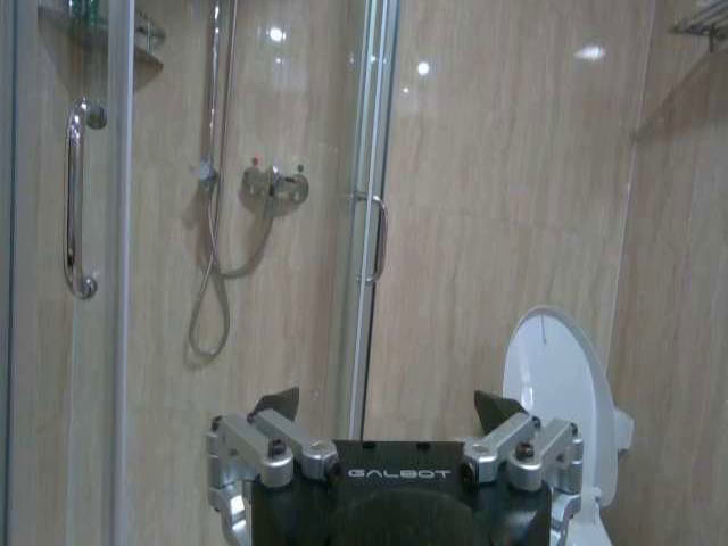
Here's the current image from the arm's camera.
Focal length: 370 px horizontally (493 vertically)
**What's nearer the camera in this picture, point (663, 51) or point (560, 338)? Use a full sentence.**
Out of point (663, 51) and point (560, 338), closest to the camera is point (560, 338).

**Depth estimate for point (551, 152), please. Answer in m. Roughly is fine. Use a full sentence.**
The distance from the camera to point (551, 152) comes out to 1.39 m.

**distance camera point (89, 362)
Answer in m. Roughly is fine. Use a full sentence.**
The image puts point (89, 362) at a depth of 1.08 m.

